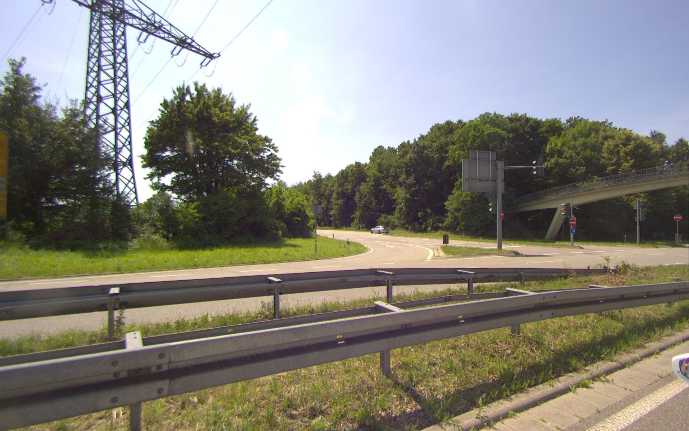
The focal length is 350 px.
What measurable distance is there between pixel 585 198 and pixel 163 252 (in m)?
45.7

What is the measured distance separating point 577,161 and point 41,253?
6172cm

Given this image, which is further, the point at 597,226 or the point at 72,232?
the point at 597,226

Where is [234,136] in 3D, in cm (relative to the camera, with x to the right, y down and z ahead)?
(-817, -569, 2561)

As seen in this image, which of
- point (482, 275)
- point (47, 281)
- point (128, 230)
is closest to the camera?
point (482, 275)

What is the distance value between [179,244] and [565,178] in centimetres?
5167

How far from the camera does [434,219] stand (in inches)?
2450

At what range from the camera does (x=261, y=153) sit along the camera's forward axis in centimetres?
2953

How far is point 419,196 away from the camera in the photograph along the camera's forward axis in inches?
2614

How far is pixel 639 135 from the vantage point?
5023 centimetres

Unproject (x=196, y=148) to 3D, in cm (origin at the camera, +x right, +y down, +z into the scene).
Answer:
(-1149, -511, 2695)

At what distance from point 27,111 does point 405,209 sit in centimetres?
5873

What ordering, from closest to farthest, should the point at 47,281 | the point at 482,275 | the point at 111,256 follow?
1. the point at 482,275
2. the point at 47,281
3. the point at 111,256

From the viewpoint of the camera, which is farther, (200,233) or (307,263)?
(200,233)

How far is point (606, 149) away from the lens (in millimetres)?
52858

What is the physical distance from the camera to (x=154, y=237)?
19.7 metres

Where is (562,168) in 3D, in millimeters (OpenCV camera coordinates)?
(33311, -7394, 54756)

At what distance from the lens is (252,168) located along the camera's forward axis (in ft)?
83.8

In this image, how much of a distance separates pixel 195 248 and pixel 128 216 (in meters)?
5.77

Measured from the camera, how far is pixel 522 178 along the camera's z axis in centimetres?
5801

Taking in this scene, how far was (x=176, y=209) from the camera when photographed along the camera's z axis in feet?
74.6

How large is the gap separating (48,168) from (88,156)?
6.53ft

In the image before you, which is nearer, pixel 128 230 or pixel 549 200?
pixel 128 230
